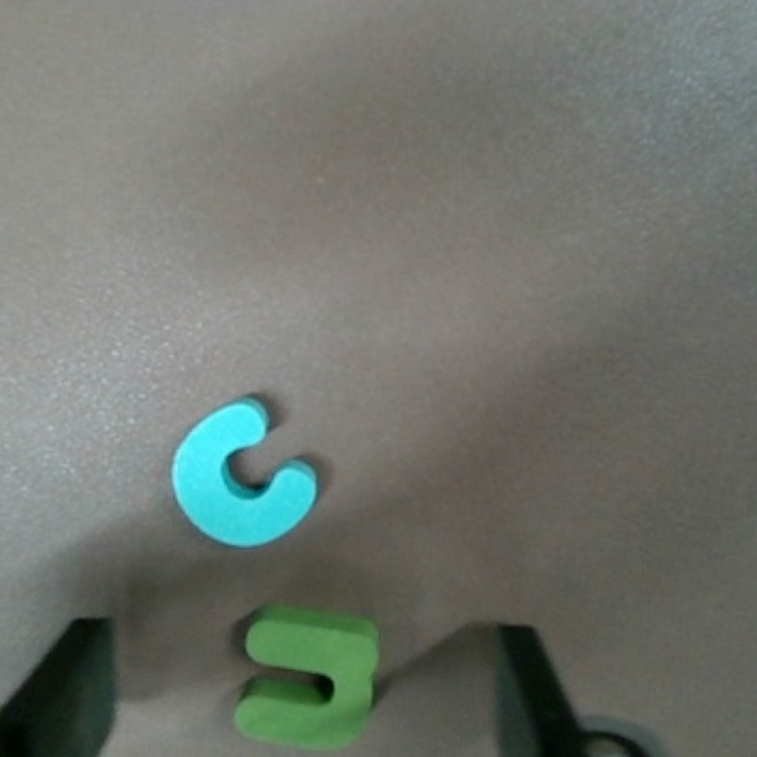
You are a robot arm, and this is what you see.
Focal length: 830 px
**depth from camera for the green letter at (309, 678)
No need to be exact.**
Somewhere near 16cm.

